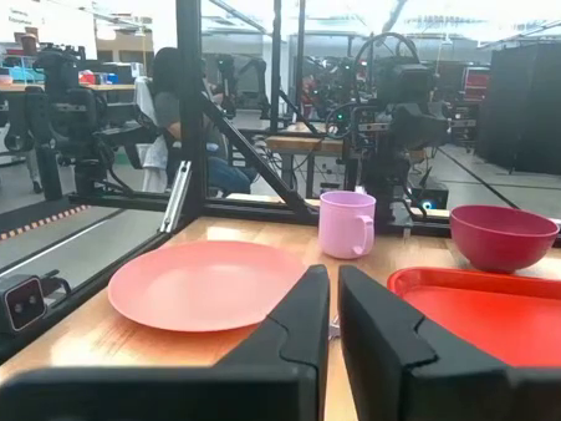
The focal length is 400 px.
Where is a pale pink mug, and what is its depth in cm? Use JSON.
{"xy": [340, 232], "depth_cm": 61.8}
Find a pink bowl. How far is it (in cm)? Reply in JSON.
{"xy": [503, 237], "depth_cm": 55.8}
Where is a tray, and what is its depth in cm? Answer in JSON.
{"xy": [541, 323], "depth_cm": 46.5}
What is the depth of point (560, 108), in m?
4.797
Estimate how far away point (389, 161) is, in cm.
71.9
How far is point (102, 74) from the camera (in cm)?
436.9
